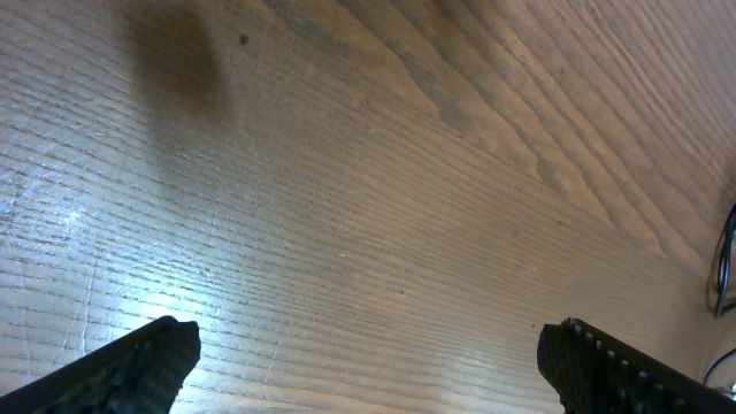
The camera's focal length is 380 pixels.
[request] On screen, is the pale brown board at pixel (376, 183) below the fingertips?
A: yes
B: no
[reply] B
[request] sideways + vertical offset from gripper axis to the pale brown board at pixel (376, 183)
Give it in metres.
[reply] right by 0.004 m / up by 0.002 m
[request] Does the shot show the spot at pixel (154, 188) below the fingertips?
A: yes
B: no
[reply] B
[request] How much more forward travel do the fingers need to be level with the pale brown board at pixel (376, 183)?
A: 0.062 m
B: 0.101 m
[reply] B
